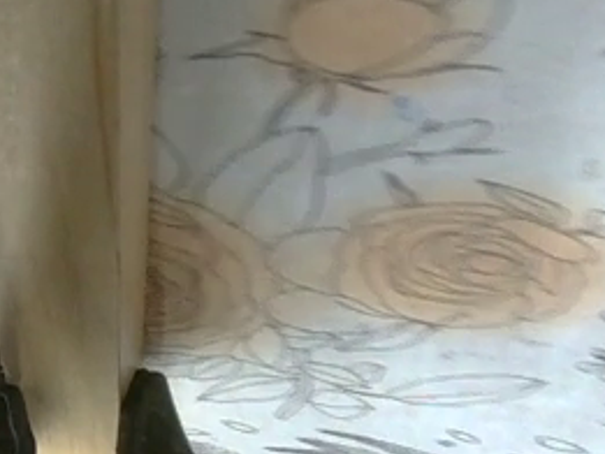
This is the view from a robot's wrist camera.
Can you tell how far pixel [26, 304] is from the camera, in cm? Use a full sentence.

Pixel [26, 304] sits 11.4 cm from the camera.

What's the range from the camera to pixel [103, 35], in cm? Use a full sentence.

From where the picture was taken, pixel [103, 35] is about 8.2 cm away.

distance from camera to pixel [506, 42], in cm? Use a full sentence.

Pixel [506, 42] is at a depth of 8.9 cm.

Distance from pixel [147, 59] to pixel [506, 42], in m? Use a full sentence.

Pixel [147, 59] lies at a distance from pixel [506, 42] of about 0.030 m.

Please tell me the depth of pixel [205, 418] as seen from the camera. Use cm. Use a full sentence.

The depth of pixel [205, 418] is 16.4 cm.

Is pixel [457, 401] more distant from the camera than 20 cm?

no

